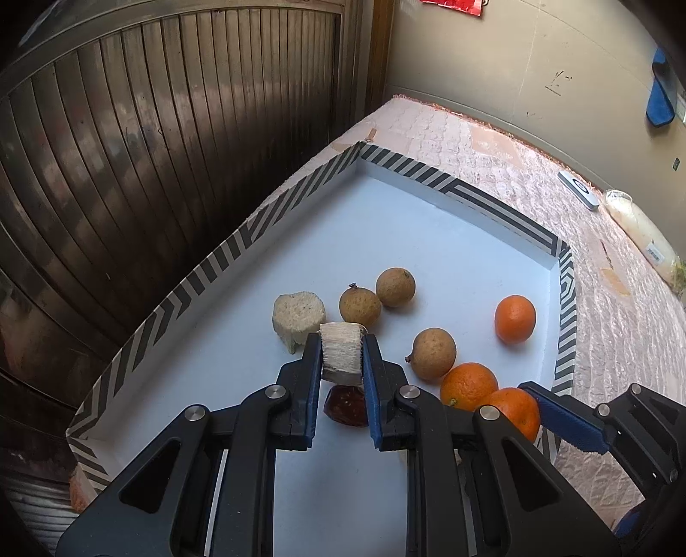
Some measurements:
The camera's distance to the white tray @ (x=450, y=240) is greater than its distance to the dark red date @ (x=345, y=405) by 9 centimetres.
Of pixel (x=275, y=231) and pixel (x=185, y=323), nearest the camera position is pixel (x=185, y=323).
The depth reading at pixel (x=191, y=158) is 24 centimetres.
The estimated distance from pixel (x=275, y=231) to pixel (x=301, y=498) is 17 centimetres.
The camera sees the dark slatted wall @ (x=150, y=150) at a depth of 18 centimetres.
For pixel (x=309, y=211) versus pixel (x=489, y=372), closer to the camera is pixel (x=489, y=372).
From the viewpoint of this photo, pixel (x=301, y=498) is 10 centimetres away.
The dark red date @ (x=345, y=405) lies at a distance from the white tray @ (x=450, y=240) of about 16 centimetres.
